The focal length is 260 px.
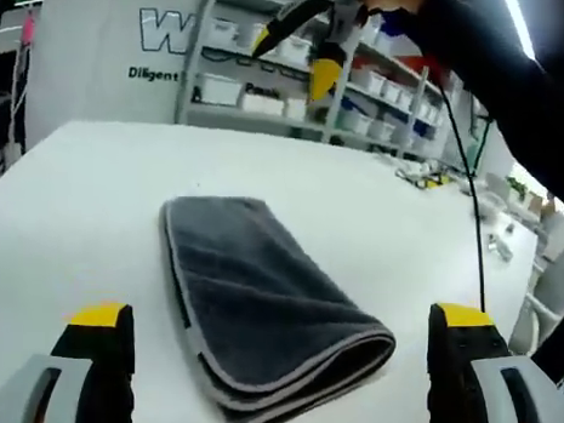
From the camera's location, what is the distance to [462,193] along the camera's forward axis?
4.353 feet

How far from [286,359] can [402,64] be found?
3.552 meters

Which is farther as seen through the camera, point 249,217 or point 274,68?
point 274,68

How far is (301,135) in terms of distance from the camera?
3175 mm

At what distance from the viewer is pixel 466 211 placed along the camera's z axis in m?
0.955

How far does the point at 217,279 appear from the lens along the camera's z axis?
0.257m

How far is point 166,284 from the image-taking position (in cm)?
26.7

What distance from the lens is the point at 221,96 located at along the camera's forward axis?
7.331ft

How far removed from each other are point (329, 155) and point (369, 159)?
326mm

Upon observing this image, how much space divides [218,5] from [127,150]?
92.26 inches

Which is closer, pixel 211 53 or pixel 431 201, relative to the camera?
pixel 431 201

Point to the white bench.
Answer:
[69, 196]

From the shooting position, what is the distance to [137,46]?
6.011 feet

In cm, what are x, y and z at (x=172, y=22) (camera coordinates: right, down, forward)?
(-108.7, -185.1, 187.9)

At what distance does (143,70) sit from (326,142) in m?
2.111

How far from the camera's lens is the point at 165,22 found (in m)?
1.841

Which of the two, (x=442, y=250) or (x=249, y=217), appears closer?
(x=249, y=217)

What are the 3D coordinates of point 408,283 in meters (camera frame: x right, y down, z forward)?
(0.213, 0.124, 0.390)
